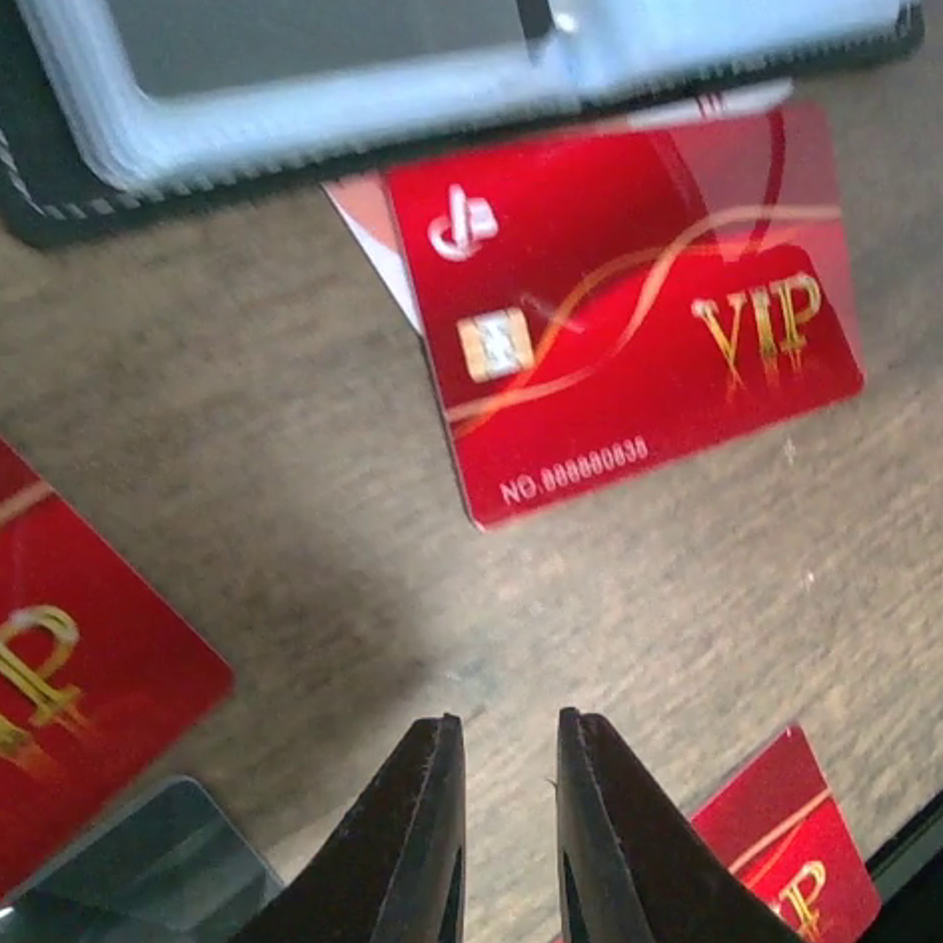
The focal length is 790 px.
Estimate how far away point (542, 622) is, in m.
0.125
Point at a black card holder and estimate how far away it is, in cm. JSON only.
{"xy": [48, 198], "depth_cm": 8.9}
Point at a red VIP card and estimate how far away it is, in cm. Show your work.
Pixel: (634, 298)
Edges: (602, 134), (679, 455)
Apparent size = √((679 - 602)² + (455 - 134)²) = 330 px
Actual size ≈ 5.3 cm
Depth = focal length · actual size / apparent size = 790 · 5.3 / 330 = 12.7 cm
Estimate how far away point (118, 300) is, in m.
0.096
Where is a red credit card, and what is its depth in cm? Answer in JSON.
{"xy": [772, 828], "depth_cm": 14.9}
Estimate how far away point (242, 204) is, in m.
0.101
